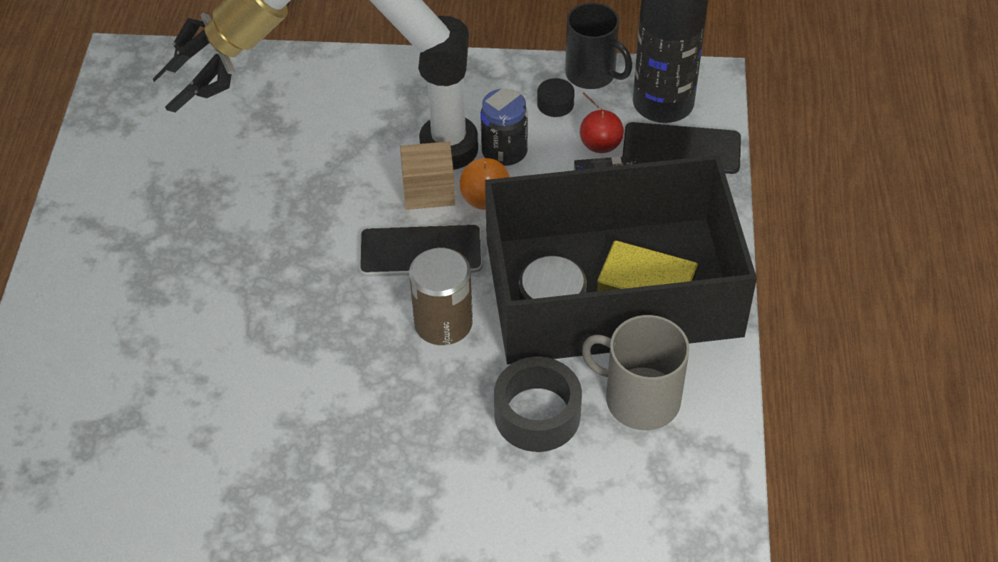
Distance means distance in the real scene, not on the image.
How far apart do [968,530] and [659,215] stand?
848 mm

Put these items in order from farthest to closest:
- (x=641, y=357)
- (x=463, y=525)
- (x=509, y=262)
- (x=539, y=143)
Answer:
(x=539, y=143) → (x=509, y=262) → (x=641, y=357) → (x=463, y=525)

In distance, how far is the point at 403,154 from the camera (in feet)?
6.361

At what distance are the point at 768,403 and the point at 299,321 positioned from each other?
38.71 inches

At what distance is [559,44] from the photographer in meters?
3.065

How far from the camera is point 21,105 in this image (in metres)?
2.974

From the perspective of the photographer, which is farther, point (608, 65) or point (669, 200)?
point (608, 65)

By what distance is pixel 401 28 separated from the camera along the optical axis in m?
1.831

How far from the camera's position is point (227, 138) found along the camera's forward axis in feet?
6.739

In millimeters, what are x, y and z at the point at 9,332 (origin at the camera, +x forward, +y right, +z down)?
(1852, -617, 65)

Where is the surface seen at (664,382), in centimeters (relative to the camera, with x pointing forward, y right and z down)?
(167.7, 18.8, 11.6)

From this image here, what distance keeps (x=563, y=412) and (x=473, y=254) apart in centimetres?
29.3

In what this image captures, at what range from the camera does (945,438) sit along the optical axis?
2.470 metres

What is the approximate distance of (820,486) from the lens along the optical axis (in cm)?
241.5

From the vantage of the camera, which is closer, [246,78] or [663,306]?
[663,306]

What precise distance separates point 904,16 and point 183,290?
184.4 cm

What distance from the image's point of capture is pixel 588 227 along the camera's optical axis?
6.337ft

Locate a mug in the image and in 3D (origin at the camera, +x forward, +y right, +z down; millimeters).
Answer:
(594, 46), at (2040, 132, -325)
